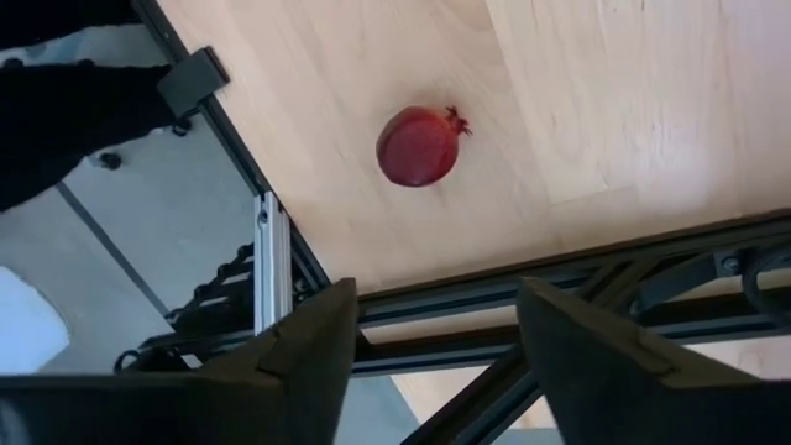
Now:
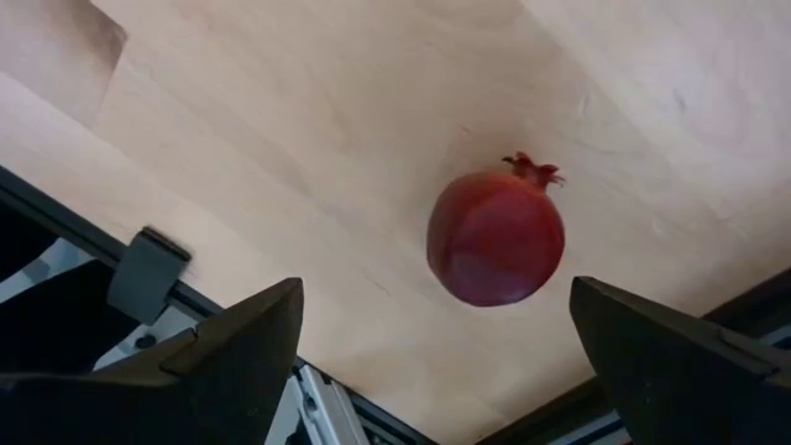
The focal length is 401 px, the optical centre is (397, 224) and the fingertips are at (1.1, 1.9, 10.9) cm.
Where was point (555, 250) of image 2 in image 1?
[445, 164]
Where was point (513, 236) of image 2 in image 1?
[426, 146]
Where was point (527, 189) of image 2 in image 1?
[445, 127]
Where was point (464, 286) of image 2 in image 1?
[389, 163]
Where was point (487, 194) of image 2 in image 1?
[422, 118]
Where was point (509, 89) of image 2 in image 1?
[466, 69]
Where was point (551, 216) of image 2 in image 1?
[451, 146]
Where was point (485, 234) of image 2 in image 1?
[412, 137]
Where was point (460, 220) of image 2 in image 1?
[402, 126]
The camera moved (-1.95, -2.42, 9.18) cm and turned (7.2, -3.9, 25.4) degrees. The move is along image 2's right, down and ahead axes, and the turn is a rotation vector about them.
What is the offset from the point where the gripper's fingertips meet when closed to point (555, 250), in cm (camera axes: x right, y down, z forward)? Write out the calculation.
Match in image 1: (445, 164)
Lens distortion: small
Without the rotation = (445, 164) rotated by (-7.2, 3.9, -25.4) degrees = (452, 192)
Shift in x = 452 - 555 = -103 px
Pixels from centre = 452 - 397 = 55 px
Depth = (focal length × move right - pixels from centre × move ahead) / shift = (401 × (-1.95) - 55 × 9.18) / (-103) = (-781.95 - 504.9) / (-103) = -1286.85 / (-103) = 12.5 cm
Right of the camera = (x - centre x) × depth / focal length = (555 - 397) × 12.5 / 401 = 4.9 cm
Down from the camera = (y - centre y) × depth / focal length = (250 - 224) × 12.5 / 401 = 0.8 cm
Offset = (right, down, depth) - fingertips = (4.9, 0.8, 12.5) - (1.1, 1.9, 10.9) = (3.8, -1.1, 1.6) cm
If I closed now, would that point be between the fingertips? no
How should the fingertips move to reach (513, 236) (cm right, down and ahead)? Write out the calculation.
Match in image 1: (426, 146)
Lens distortion: small
Without the rotation = (426, 146) rotated by (-7.2, 3.9, -25.4) degrees = (427, 185)
Shift in x = 427 - 513 = -86 px
Pixels from centre = 427 - 397 = 30 px
Depth = (focal length × move right - pixels from centre × move ahead) / shift = (401 × (-1.95) - 30 × 9.18) / (-86) = (-781.95 - 275.4) / (-86) = -1057.35 / (-86) = 12.3 cm
Right of the camera = (x - centre x) × depth / focal length = (513 - 397) × 12.3 / 401 = 3.6 cm
Down from the camera = (y - centre y) × depth / focal length = (236 - 224) × 12.3 / 401 = 0.4 cm
Offset = (right, down, depth) - fingertips = (3.6, 0.4, 12.3) - (1.1, 1.9, 10.9) = (2.5, -1.5, 1.4) cm
If I closed now, would that point be between the fingertips? no
